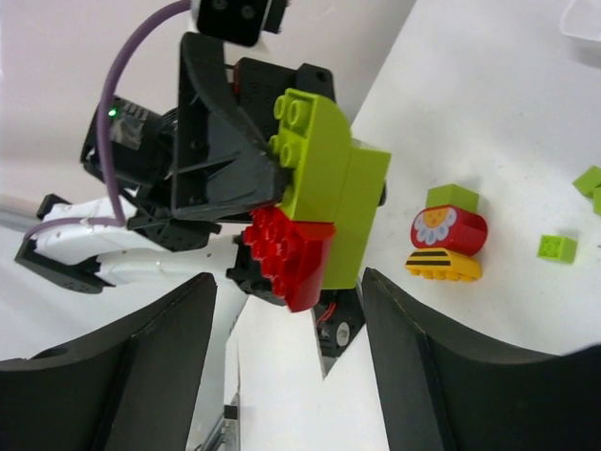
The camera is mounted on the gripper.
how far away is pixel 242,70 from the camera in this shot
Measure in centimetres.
22.9 cm
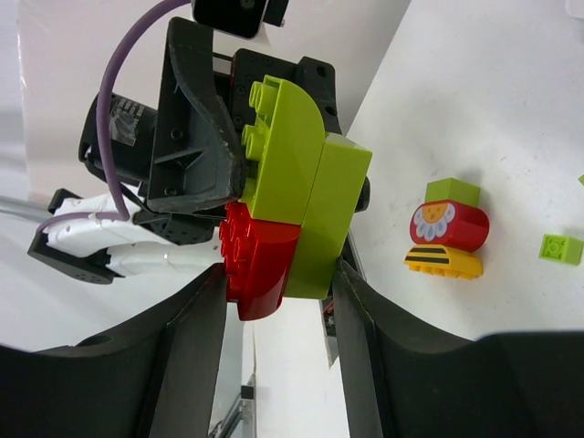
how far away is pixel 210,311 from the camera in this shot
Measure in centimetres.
11.3 cm
